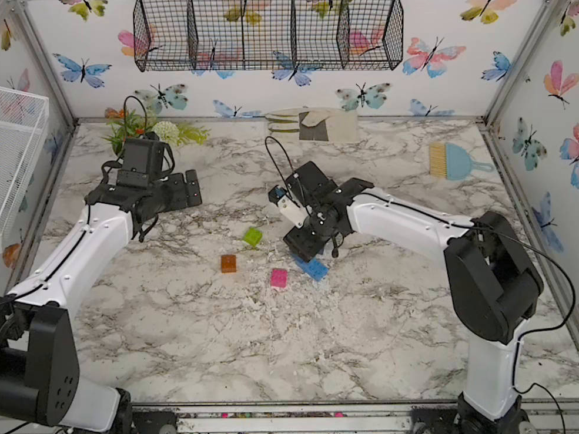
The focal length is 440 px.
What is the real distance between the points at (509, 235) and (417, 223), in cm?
10.6
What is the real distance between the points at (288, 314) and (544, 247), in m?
0.635
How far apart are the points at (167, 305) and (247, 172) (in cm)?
37.8
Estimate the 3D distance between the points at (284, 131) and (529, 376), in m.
0.763
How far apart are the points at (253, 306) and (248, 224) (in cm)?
19.4
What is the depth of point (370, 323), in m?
0.881
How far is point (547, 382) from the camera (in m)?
0.812
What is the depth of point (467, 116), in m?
1.272
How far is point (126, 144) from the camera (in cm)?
67.8
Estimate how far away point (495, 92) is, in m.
1.199
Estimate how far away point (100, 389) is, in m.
0.605
